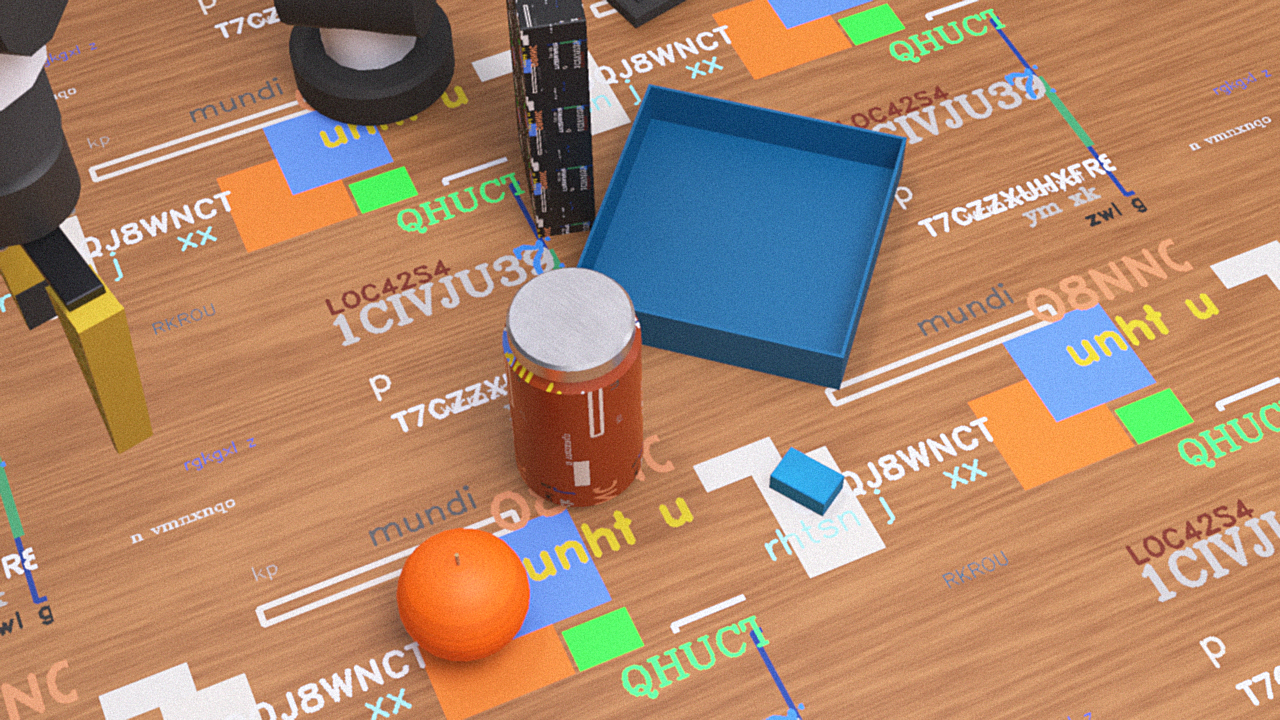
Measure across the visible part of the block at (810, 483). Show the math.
Actual span ≈ 4.1 cm
Opposite edges: (777, 465), (835, 497)
Span in the image = √((835 - 777)² + (497 - 465)²) = 66 px
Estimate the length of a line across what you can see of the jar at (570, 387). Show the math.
Actual span ≈ 7.6 cm
Opposite edges: (508, 390), (641, 384)
Span in the image = √((641 - 508)² + (390 - 384)²) = 133 px
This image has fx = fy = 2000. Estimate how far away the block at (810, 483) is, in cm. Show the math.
Distance from the camera = focal length · actual span / span in the image = 2000 · 4.1 / 66 = 124.2 cm
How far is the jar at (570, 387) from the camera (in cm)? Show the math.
Distance from the camera = focal length · actual span / span in the image = 2000 · 7.6 / 133 = 114.3 cm
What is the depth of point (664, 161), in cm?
137.9
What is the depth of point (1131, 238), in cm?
133.9
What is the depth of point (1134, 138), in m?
1.390
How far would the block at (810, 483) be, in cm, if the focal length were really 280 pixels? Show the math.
Distance from the camera = focal length · actual span / span in the image = 280 · 4.1 / 66 = 17.4 cm
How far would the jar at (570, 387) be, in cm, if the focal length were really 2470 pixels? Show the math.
Distance from the camera = focal length · actual span / span in the image = 2470 · 7.6 / 133 = 141.1 cm
